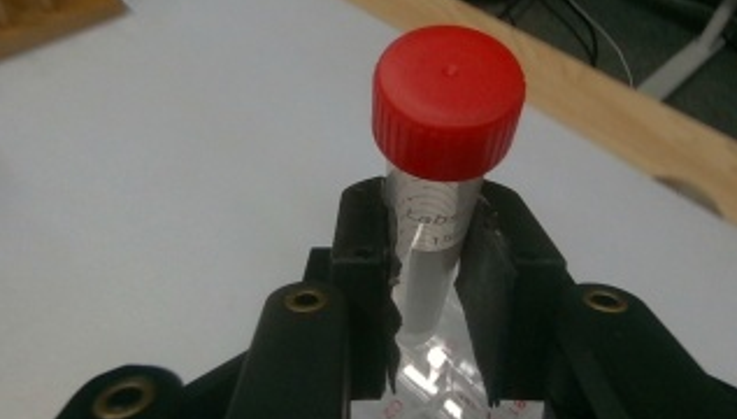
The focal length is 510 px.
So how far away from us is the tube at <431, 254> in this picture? 91 millimeters.
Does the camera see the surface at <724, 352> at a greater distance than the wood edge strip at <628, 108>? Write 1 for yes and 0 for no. 0
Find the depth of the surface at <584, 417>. 69 millimeters.
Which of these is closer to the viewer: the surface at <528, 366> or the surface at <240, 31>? The surface at <528, 366>.
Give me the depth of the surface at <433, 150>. 63 millimeters.
